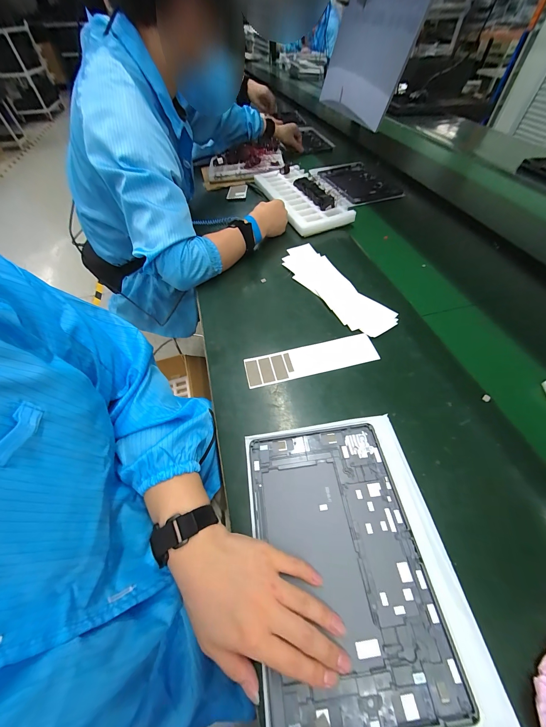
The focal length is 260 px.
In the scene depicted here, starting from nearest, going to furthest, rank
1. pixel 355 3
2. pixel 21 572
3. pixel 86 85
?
1. pixel 21 572
2. pixel 86 85
3. pixel 355 3

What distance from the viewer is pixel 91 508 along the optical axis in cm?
20.7

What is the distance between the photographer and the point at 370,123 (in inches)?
38.02

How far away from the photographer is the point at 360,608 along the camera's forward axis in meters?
0.258

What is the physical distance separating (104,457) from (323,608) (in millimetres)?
249

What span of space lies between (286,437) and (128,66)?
0.693 meters

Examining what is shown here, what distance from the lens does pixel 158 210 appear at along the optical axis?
487 mm

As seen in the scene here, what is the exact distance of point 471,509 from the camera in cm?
30.9

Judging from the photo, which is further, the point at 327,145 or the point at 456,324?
the point at 327,145

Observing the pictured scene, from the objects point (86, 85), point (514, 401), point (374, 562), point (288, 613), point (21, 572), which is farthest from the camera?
point (86, 85)

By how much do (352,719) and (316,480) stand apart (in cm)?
18.5

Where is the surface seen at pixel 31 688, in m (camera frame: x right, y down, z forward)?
(-0.134, 0.180, 0.146)

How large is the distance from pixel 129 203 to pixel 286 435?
0.495m

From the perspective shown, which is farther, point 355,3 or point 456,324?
point 355,3

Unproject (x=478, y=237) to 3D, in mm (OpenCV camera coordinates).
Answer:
(522, -318, 668)

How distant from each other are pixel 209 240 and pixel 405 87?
194.1 centimetres

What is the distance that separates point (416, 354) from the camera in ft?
1.410

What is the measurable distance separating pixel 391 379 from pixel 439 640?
0.928ft

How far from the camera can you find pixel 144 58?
1.597 feet

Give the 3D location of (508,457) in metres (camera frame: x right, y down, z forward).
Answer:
(0.294, 0.117, 0.329)

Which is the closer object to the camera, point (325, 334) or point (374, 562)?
point (374, 562)

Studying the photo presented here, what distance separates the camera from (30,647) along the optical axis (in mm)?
153

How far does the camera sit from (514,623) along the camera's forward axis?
255mm
